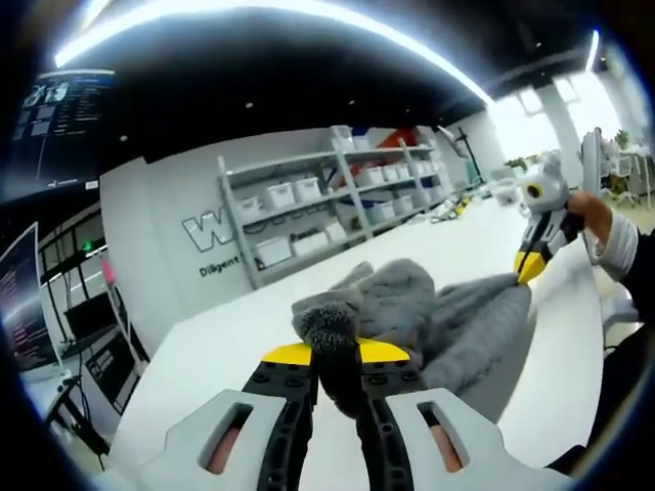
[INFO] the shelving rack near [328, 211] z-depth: 3.36 m.
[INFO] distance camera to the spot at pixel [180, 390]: 0.27 m.
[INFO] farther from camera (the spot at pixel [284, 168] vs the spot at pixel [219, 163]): The spot at pixel [284, 168].
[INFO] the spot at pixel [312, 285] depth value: 0.78 m.
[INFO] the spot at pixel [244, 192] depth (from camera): 2.68 m.
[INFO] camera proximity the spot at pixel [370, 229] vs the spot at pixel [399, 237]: The spot at pixel [399, 237].
